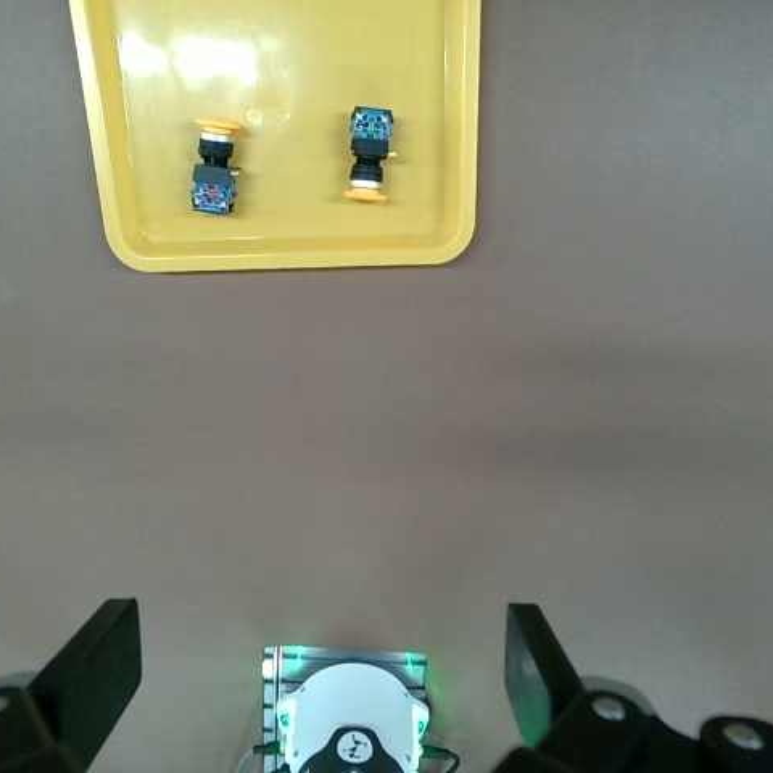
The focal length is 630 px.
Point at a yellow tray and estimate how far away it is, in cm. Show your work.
Pixel: (282, 68)
Edges: (90, 136), (475, 136)
Size in pixels = 475 − 90 = 385 px
Physical size ≈ 33.5 cm
Depth = focal length × physical size ÷ size in pixels = 630 × 33.5 ÷ 385 = 54.8 cm
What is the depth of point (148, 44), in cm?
53.6
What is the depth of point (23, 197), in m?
0.576
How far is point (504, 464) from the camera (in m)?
0.671
